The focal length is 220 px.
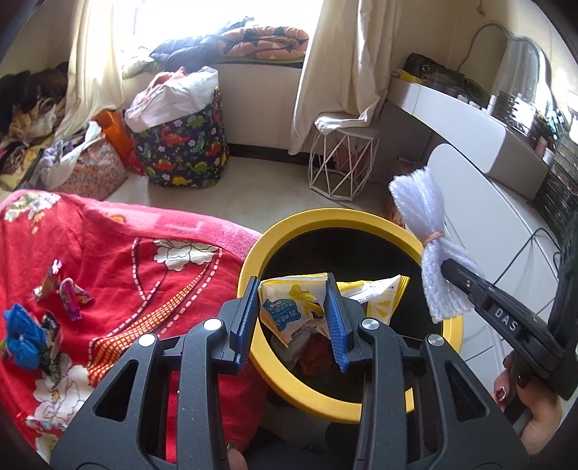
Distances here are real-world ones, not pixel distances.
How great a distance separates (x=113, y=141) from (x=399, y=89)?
5.479 feet

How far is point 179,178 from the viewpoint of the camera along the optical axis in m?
1.053

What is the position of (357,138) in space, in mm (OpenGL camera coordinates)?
(346, 462, -1025)

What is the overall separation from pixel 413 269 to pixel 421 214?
137 mm

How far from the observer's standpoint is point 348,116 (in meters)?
0.991

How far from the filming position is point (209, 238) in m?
0.273

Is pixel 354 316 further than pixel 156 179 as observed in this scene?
No

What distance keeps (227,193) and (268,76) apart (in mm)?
720

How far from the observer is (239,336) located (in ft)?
0.248

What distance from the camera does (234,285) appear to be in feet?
0.771

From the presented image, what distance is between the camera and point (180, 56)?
34.71 inches

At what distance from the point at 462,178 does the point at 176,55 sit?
150.7 centimetres

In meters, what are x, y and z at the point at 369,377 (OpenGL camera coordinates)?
(0.027, -0.050, -0.060)

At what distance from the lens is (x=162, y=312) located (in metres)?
0.181

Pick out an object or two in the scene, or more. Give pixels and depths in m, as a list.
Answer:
- red flowered blanket (126, 260): 0.212 m
- yellow-rimmed bin (253, 260): 0.226 m

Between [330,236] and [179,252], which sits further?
[330,236]

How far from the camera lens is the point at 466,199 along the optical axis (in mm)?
436

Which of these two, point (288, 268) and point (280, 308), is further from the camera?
point (288, 268)
